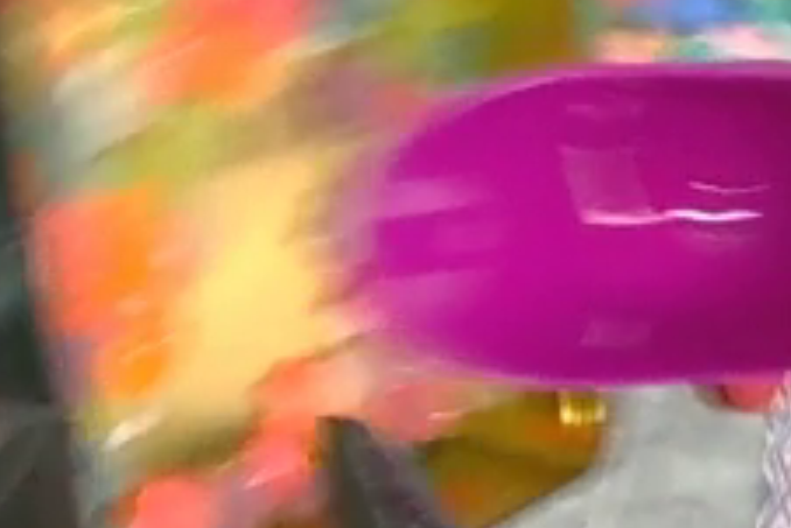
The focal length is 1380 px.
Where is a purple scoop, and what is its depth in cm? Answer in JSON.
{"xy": [645, 222], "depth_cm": 24.3}
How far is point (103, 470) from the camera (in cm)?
32.2
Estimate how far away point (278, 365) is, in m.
0.359
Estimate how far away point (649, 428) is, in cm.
49.5
